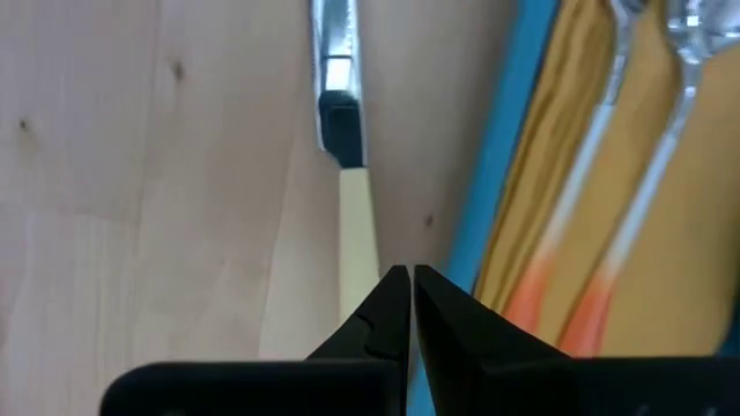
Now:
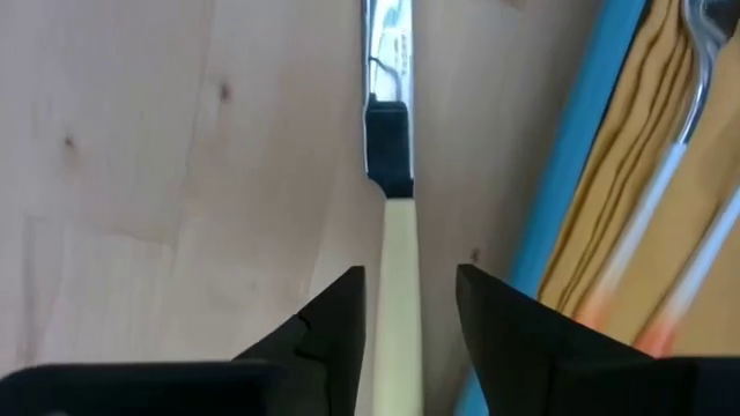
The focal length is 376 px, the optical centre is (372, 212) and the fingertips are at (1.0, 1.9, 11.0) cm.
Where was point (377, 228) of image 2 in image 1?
[333, 197]
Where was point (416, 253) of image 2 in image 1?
[371, 218]
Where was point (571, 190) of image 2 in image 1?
[510, 150]
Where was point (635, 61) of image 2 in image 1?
[561, 31]
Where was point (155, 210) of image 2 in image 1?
[116, 191]
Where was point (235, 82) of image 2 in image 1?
[189, 63]
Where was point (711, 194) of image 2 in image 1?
[638, 151]
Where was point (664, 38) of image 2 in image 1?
[587, 7]
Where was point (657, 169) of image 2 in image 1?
[588, 129]
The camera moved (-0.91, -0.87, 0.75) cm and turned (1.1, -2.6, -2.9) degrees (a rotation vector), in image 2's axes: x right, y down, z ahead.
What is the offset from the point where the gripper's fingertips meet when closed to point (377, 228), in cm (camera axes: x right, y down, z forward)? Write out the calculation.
Match in image 1: (333, 197)
Lens distortion: small
Without the rotation = (333, 197) rotated by (-1.1, 2.6, 2.9) degrees = (351, 203)
Parallax in x = 351 - 377 = -26 px
Pixels from centre = 351 - 372 = -21 px
Depth = (focal length * move right - pixels from centre * move ahead) / parallax = (376 * (-0.91) - (-21) * 0.75) / (-26) = (-342.16 - (-15.75)) / (-26) = -326.41 / (-26) = 12.6 cm
Right of the camera = (x - centre x) * depth / focal length = (377 - 372) * 12.6 / 376 = 0.2 cm
Down from the camera = (y - centre y) * depth / focal length = (228 - 212) * 12.6 / 376 = 0.5 cm
Offset = (right, down, depth) - fingertips = (0.2, 0.5, 12.6) - (1.0, 1.9, 11.0) = (-0.8, -1.4, 1.6) cm
Between the fingers? no
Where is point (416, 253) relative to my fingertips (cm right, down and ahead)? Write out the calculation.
Match in image 1: (371, 218)
Lens distortion: small
Without the rotation = (371, 218) rotated by (-1.1, 2.6, 2.9) degrees = (388, 226)
Parallax in x = 388 - 416 = -28 px
Pixels from centre = 388 - 372 = 16 px
Depth = (focal length * move right - pixels from centre * move ahead) / parallax = (376 * (-0.91) - 16 * 0.75) / (-28) = (-342.16 - 12) / (-28) = -354.16 / (-28) = 12.6 cm
Right of the camera = (x - centre x) * depth / focal length = (416 - 372) * 12.6 / 376 = 1.5 cm
Down from the camera = (y - centre y) * depth / focal length = (253 - 212) * 12.6 / 376 = 1.4 cm
Offset = (right, down, depth) - fingertips = (1.5, 1.4, 12.6) - (1.0, 1.9, 11.0) = (0.5, -0.5, 1.6) cm
Between the fingers? no
